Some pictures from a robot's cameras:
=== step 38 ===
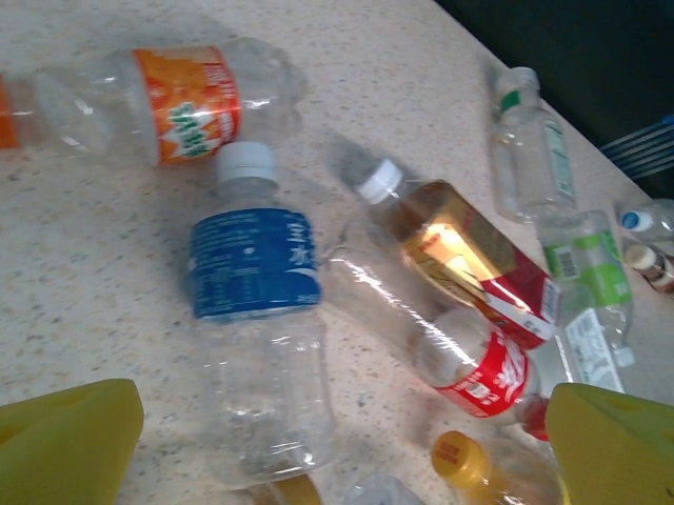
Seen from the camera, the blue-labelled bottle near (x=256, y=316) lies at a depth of 18.5cm.
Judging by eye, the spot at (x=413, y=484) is 27.4cm from the camera.
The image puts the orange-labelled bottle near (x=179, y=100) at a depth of 18.7cm.
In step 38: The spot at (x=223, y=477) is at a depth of 19.9cm.
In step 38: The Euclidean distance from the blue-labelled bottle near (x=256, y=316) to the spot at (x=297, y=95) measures 12.4cm.
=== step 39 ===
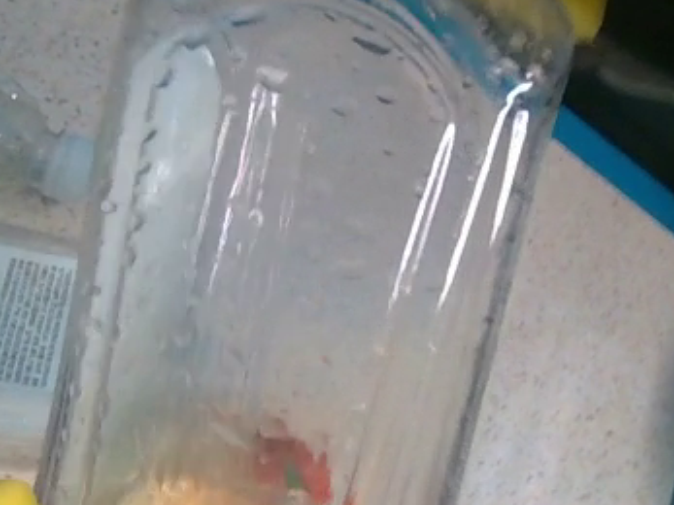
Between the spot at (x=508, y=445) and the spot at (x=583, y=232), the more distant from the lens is the spot at (x=583, y=232).
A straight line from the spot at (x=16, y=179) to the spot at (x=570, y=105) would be 47.4cm long.
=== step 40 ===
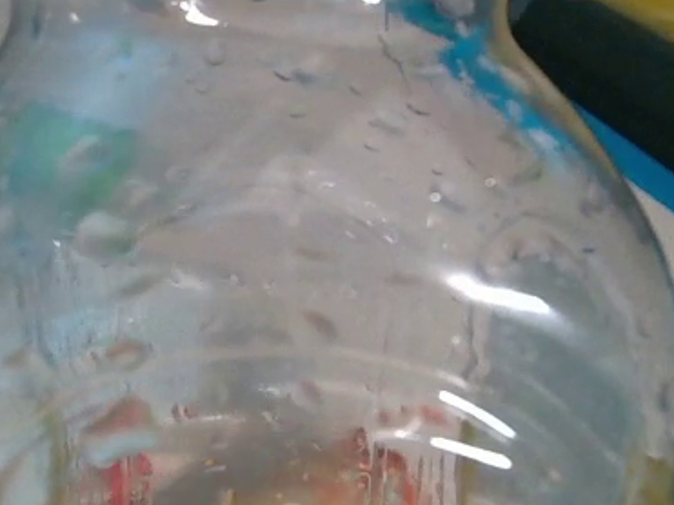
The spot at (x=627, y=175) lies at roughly 64.1cm from the camera.
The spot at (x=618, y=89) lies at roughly 65.7cm from the camera.
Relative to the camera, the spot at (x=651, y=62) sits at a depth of 62.9cm.
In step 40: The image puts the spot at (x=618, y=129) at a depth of 67.8cm.
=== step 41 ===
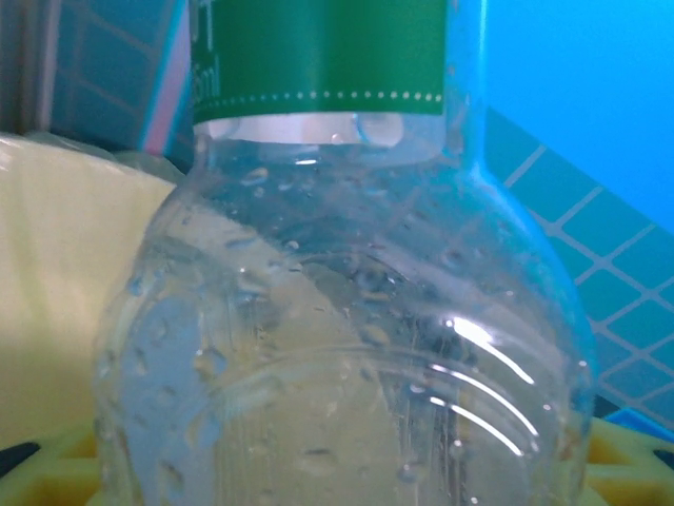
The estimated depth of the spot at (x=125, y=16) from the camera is 19.2cm.
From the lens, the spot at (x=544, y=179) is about 20.6cm away.
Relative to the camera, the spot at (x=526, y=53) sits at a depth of 17.6cm.
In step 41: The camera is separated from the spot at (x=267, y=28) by 5.4cm.
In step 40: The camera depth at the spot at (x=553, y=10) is 64.7cm.
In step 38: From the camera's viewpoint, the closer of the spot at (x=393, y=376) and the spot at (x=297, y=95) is the spot at (x=297, y=95).
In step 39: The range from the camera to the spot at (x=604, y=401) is 46.5cm.
